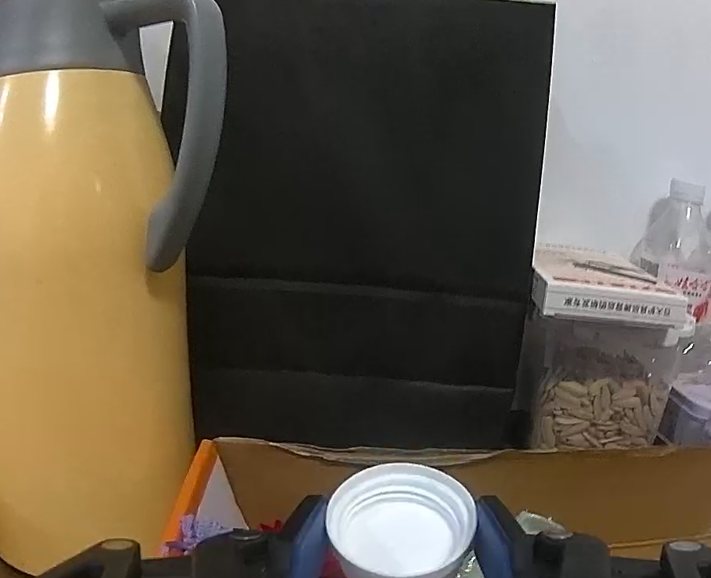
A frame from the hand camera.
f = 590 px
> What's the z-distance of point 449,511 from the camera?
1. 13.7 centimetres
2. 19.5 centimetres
1
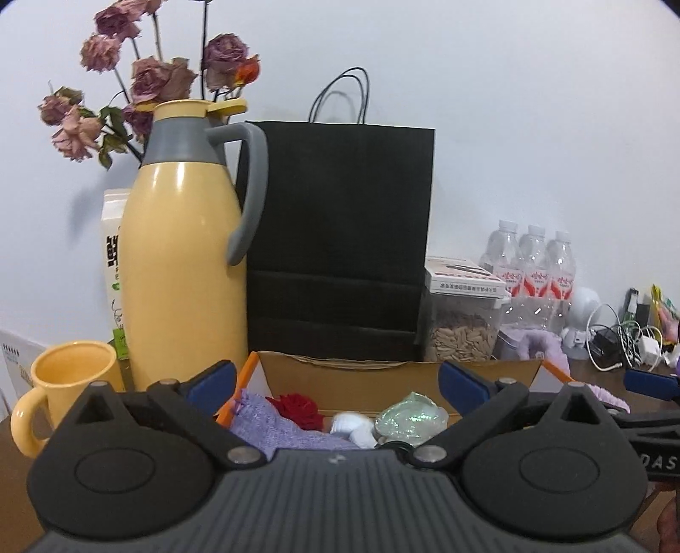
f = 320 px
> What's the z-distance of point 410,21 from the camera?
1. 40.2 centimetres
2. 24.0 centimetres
1
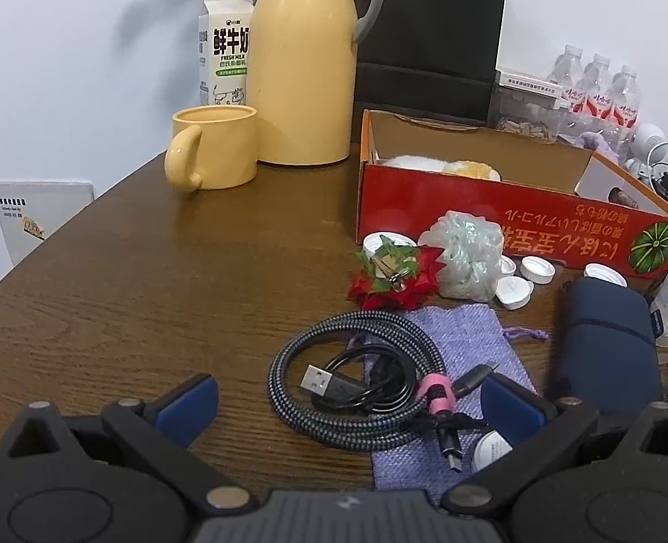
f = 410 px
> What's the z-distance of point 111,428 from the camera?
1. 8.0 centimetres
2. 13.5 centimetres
1
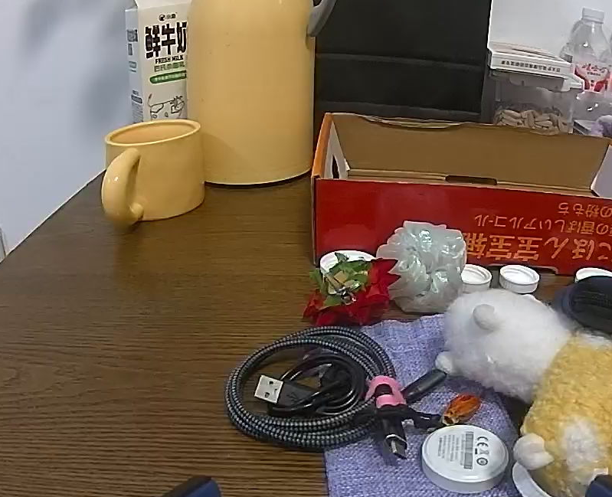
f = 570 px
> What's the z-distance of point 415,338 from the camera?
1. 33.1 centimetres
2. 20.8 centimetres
1
